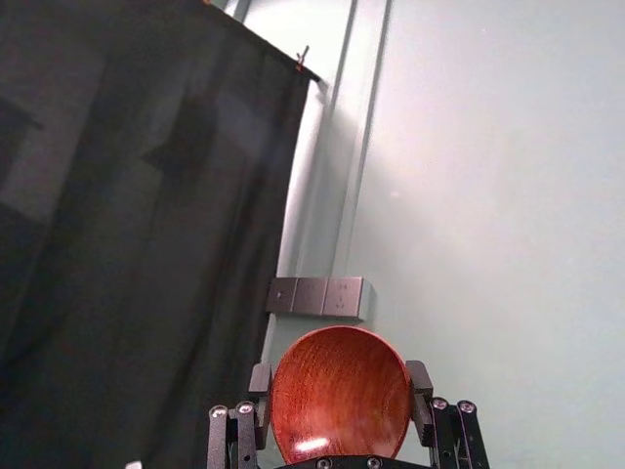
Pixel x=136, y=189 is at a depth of 83.9 centimetres.
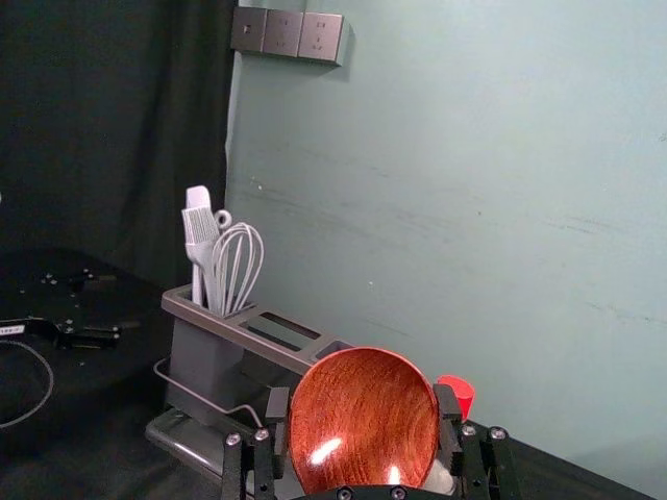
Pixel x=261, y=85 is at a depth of 94.4 centimetres.
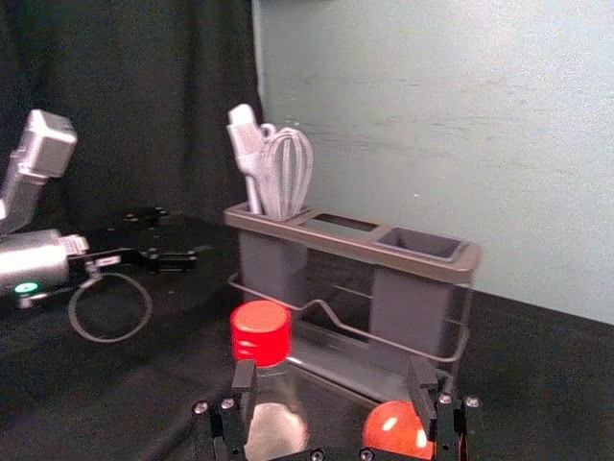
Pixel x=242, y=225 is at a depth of 36.9 centimetres.
